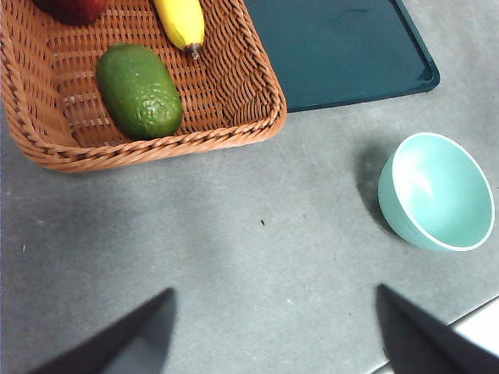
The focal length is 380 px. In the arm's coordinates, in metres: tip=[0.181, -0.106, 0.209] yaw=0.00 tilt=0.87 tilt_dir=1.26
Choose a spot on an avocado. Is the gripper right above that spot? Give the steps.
Avocado: at (140, 90)
Spot straight below the gripper: (193, 352)
Gap right in the picture ≈ -0.064 m
Gap up in the picture ≈ 0.167 m
Picture right, in the arm's axes = (cos(yaw), sin(yaw)) = (cos(0.00), sin(0.00)) = (1.000, 0.000)
Picture up, in the arm's axes = (-sin(yaw), cos(yaw)) = (0.000, 1.000)
Move = gap right * picture right + gap up * picture up = -0.064 * (1.000, 0.000) + 0.167 * (0.000, 1.000) = (-0.064, 0.167) m
Goal = tip + move = (0.181, -0.106) + (-0.064, 0.167) = (0.117, 0.061) m
Distance to move = sqrt((-0.064)^2 + 0.167^2) = 0.179 m
Lined up (within 0.02 m)? 0.179 >= 0.02, so no
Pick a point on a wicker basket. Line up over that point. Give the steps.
Wicker basket: at (246, 127)
Spot straight below the gripper: (193, 352)
Gap right in the picture ≈ 0.016 m
Gap up in the picture ≈ 0.157 m
Picture right, in the arm's axes = (cos(yaw), sin(yaw)) = (cos(0.00), sin(0.00)) = (1.000, 0.000)
Picture up, in the arm's axes = (-sin(yaw), cos(yaw)) = (0.000, 1.000)
Move = gap right * picture right + gap up * picture up = 0.016 * (1.000, 0.000) + 0.157 * (0.000, 1.000) = (0.016, 0.157) m
Goal = tip + move = (0.181, -0.106) + (0.016, 0.157) = (0.197, 0.051) m
Distance to move = sqrt(0.016^2 + 0.157^2) = 0.158 m
Lined up before moving (within 0.02 m)? 0.158 >= 0.02, so no
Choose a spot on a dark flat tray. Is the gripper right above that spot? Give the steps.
Dark flat tray: at (339, 47)
Spot straight below the gripper: (193, 352)
Gap right in the picture ≈ 0.138 m
Gap up in the picture ≈ 0.342 m
Picture right, in the arm's axes = (cos(yaw), sin(yaw)) = (cos(0.00), sin(0.00)) = (1.000, 0.000)
Picture up, in the arm's axes = (-sin(yaw), cos(yaw)) = (0.000, 1.000)
Move = gap right * picture right + gap up * picture up = 0.138 * (1.000, 0.000) + 0.342 * (0.000, 1.000) = (0.138, 0.342) m
Goal = tip + move = (0.181, -0.106) + (0.138, 0.342) = (0.319, 0.236) m
Distance to move = sqrt(0.138^2 + 0.342^2) = 0.369 m
Lined up (within 0.02 m)? 0.369 >= 0.02, so no
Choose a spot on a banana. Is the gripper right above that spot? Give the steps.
Banana: at (182, 20)
Spot straight below the gripper: (193, 352)
Gap right in the picture ≈ -0.042 m
Gap up in the picture ≈ 0.258 m
Picture right, in the arm's axes = (cos(yaw), sin(yaw)) = (cos(0.00), sin(0.00)) = (1.000, 0.000)
Picture up, in the arm's axes = (-sin(yaw), cos(yaw)) = (0.000, 1.000)
Move = gap right * picture right + gap up * picture up = -0.042 * (1.000, 0.000) + 0.258 * (0.000, 1.000) = (-0.042, 0.258) m
Goal = tip + move = (0.181, -0.106) + (-0.042, 0.258) = (0.139, 0.152) m
Distance to move = sqrt((-0.042)^2 + 0.258^2) = 0.261 m
Lined up (within 0.02 m)? 0.261 >= 0.02, so no
